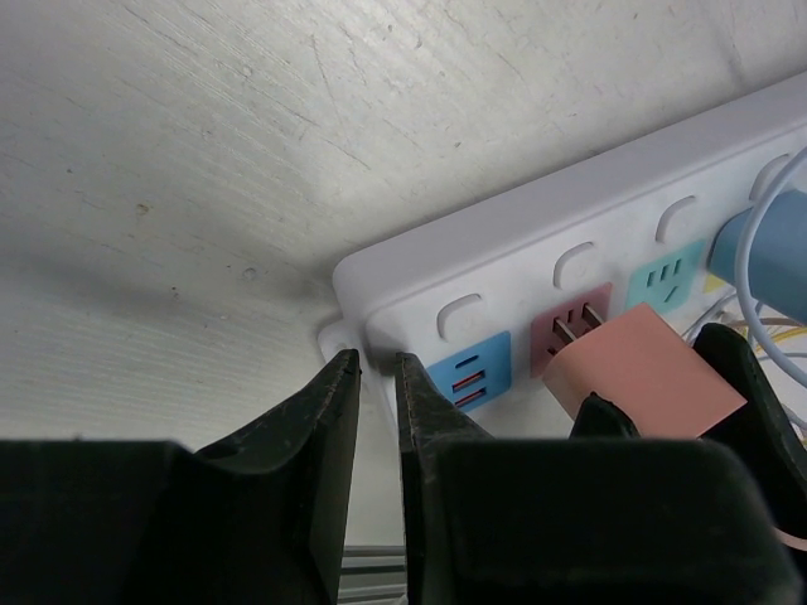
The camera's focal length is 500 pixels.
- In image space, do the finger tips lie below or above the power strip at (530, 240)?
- Below
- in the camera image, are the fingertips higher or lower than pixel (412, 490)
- Higher
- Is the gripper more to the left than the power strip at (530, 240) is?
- Yes
